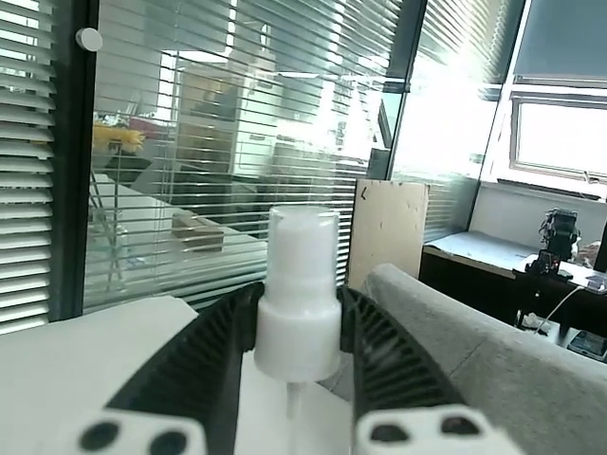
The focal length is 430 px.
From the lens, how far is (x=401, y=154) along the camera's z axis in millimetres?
1553

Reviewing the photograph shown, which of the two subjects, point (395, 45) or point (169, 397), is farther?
point (395, 45)

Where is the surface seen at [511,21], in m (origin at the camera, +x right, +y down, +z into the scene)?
(0.930, -0.962, 1.998)

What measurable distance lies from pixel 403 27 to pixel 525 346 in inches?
46.42

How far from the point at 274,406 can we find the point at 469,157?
5.748 feet

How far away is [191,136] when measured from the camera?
0.86m

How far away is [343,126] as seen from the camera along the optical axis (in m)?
1.23

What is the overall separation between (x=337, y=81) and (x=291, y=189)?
1.054 ft

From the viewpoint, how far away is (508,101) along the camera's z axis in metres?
2.11

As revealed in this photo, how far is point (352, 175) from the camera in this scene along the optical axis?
51.60 inches

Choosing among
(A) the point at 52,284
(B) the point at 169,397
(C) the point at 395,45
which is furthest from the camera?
(C) the point at 395,45

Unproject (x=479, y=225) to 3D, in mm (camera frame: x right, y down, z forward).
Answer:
(864, -13, 2213)

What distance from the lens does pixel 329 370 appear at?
0.12m

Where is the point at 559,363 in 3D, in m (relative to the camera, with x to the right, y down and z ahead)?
(0.250, 0.137, 0.434)

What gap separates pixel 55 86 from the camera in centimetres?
60.9

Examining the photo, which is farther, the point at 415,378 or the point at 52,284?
the point at 52,284

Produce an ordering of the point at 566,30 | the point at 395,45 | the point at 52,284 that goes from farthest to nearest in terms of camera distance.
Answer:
the point at 566,30, the point at 395,45, the point at 52,284

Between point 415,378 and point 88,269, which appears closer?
point 415,378

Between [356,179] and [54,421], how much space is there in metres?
1.02

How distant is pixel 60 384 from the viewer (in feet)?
1.76

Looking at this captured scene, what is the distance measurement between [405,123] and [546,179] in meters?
0.94

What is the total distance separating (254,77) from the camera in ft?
3.08

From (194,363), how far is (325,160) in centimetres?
112.8
